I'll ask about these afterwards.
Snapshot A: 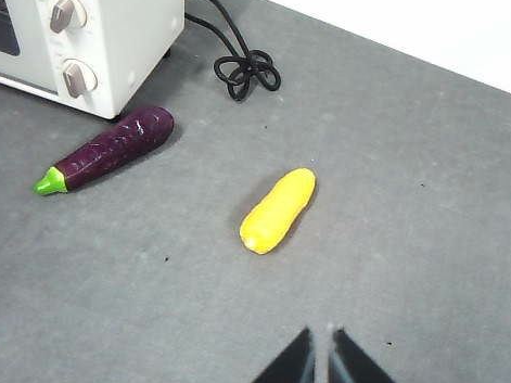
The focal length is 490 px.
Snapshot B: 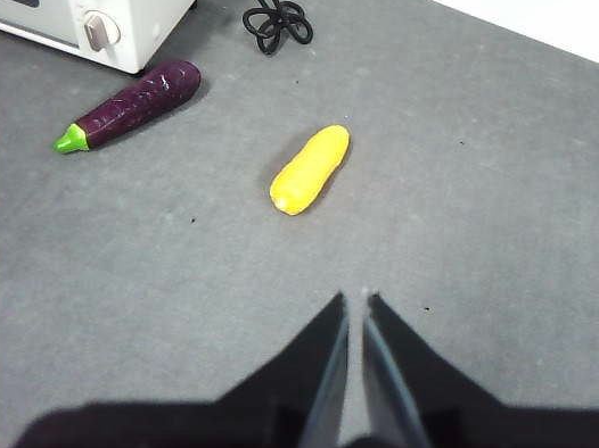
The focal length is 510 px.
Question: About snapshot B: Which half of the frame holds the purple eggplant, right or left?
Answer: left

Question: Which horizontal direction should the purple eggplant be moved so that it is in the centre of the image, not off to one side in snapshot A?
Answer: right

